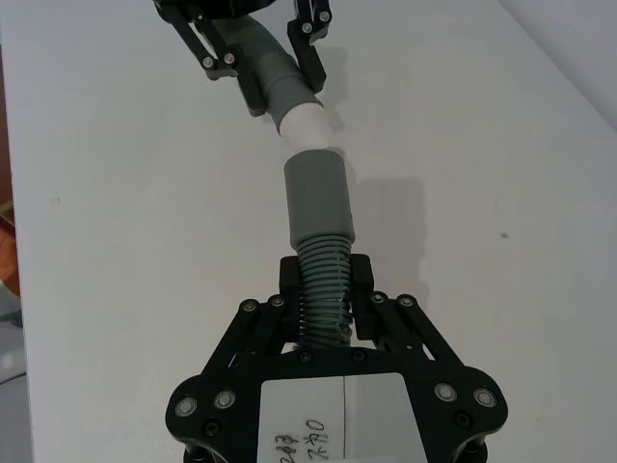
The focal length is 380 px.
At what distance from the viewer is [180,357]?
0.762 ft

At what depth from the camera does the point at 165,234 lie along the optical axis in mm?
268

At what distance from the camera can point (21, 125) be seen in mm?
314

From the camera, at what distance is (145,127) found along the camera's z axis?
1.014 feet

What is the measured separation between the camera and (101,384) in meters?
0.227

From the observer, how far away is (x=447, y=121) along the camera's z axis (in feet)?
0.996

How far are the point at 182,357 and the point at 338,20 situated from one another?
1.038ft

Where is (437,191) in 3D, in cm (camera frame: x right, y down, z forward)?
(9.3, -2.9, 27.8)

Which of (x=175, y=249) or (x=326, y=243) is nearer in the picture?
(x=326, y=243)

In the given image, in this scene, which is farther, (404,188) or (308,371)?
(404,188)

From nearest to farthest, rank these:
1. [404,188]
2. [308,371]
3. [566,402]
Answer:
[308,371]
[566,402]
[404,188]

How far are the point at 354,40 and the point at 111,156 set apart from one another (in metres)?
0.232

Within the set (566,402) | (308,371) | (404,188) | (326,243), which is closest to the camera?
(308,371)

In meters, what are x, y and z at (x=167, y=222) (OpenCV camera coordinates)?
(-0.103, -0.006, 0.272)

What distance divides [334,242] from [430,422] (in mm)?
82

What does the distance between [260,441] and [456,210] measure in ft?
0.719

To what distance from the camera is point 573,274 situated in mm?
251

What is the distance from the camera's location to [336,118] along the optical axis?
307 mm

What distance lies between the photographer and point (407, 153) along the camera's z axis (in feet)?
0.957

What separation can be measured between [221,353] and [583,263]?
0.814 feet

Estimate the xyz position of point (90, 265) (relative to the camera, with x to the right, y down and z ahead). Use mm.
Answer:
(-152, 24, 259)

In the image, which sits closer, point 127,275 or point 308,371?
point 308,371

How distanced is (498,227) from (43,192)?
0.338m
